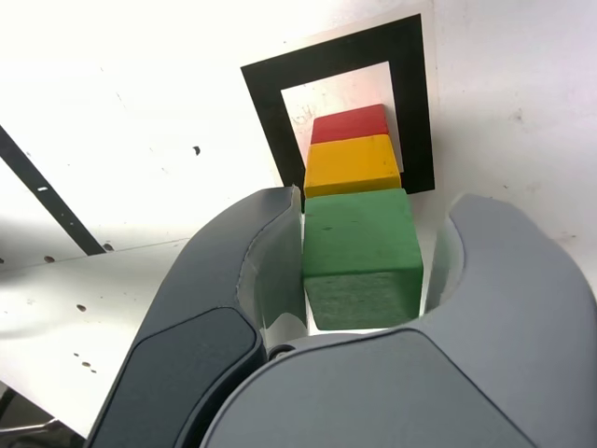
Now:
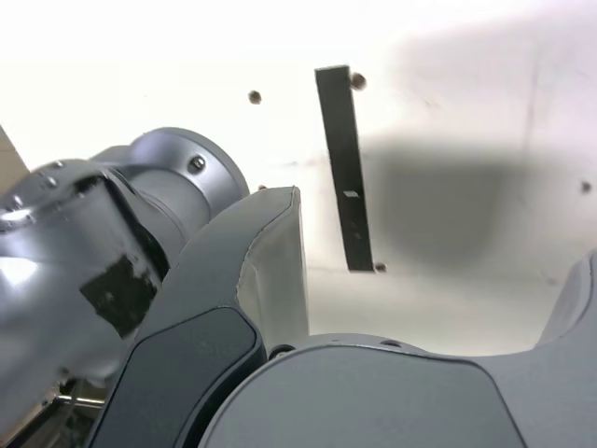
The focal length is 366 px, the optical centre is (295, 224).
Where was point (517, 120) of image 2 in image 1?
[113, 104]
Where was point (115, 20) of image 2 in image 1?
out of view
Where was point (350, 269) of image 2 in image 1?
[87, 253]
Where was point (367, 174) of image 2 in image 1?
[41, 169]
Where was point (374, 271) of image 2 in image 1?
[105, 251]
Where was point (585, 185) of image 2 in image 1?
[195, 147]
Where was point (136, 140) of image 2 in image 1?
out of view
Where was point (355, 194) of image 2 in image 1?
[46, 188]
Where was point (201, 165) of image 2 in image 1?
out of view
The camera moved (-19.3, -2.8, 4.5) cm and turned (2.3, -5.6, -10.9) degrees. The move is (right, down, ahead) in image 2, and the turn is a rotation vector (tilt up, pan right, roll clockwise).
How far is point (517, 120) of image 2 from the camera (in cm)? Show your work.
In image 1: (113, 104)
Lens distortion: small
Corrected for the turn = (113, 104) rotated by (-2.3, 5.6, 10.9) degrees = (180, 97)
Parallax in x = 180 − 517 = -337 px
Pixels from centre = 180 − 295 = -115 px
Depth = (focal length × move right − pixels from centre × move ahead) ÷ parallax = (366 × (-19.3) − (-115) × 4.5) ÷ (-337) = (-7063.8 − (-517.5)) ÷ (-337) = -6546.3 ÷ (-337) = 19.4 cm
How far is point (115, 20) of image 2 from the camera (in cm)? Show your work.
In image 1: out of view, so can't triangulate
Depth ≈ 22.4 cm
